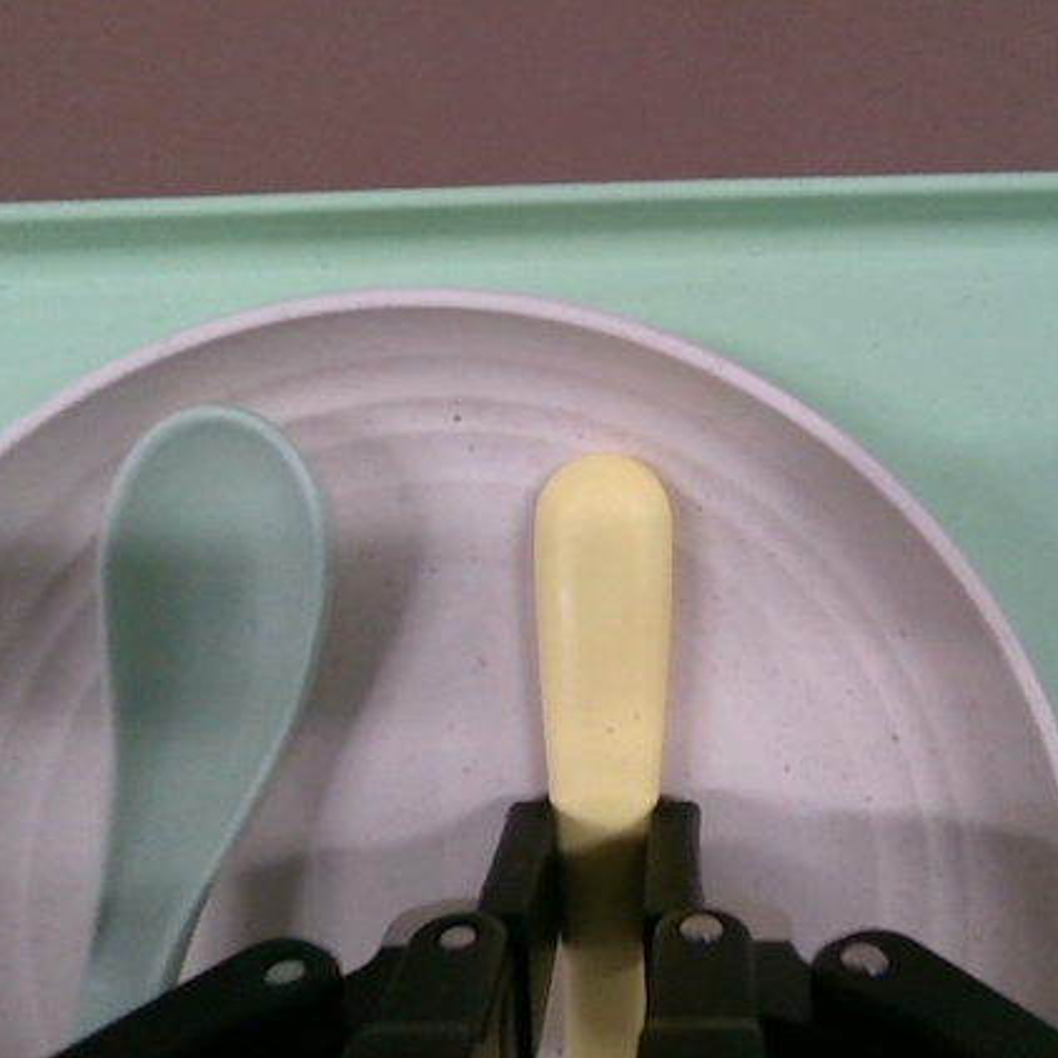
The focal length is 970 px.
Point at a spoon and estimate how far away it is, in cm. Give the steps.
Location: (214, 547)
Edges: (193, 925), (222, 409)
Size in pixels = sqrt((222 - 193)^2 + (925 - 409)^2) = 517 px
Physical size: about 7.7 cm
Depth = focal length * physical size / size in pixels = 970 * 7.7 / 517 = 14.4 cm
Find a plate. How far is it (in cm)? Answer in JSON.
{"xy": [866, 743], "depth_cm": 16.4}
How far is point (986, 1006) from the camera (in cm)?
10.1
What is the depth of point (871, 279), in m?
0.170
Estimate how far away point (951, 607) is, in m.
0.145
